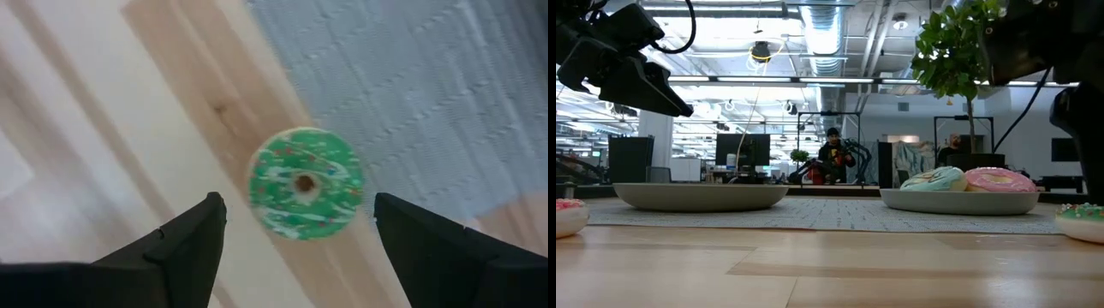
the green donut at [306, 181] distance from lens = 11 centimetres.
